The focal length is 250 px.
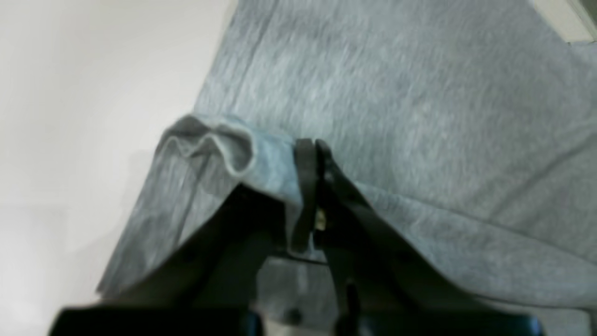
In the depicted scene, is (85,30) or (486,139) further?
(486,139)

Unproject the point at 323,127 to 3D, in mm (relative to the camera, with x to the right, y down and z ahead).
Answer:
(13, -29, 172)

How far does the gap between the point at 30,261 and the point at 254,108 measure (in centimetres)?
12.8

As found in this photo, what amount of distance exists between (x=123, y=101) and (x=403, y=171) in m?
0.186

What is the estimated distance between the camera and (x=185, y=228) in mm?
123

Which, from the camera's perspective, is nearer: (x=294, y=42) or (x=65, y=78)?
(x=65, y=78)

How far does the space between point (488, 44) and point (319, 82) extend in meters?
0.210

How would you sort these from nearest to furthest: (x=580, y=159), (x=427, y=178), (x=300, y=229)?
(x=300, y=229)
(x=427, y=178)
(x=580, y=159)

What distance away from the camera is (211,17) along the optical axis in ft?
0.527

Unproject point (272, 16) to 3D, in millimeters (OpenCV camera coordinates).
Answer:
(-21, -104, 171)

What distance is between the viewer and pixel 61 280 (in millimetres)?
111

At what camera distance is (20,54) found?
0.121 m

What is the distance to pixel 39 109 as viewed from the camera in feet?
0.392

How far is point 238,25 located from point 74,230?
0.145 metres

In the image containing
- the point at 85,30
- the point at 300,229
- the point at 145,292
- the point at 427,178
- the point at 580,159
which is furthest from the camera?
the point at 580,159

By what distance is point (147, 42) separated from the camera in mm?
143

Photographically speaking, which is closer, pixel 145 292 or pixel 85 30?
pixel 145 292

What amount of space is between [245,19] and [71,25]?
0.308 feet

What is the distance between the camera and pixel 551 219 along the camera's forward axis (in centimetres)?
24.6

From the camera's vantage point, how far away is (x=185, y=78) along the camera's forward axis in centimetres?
14.7

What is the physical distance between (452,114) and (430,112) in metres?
0.025

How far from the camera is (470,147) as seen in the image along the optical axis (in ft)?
0.733

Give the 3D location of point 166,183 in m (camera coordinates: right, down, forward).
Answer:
(-0.067, 0.006, 0.123)
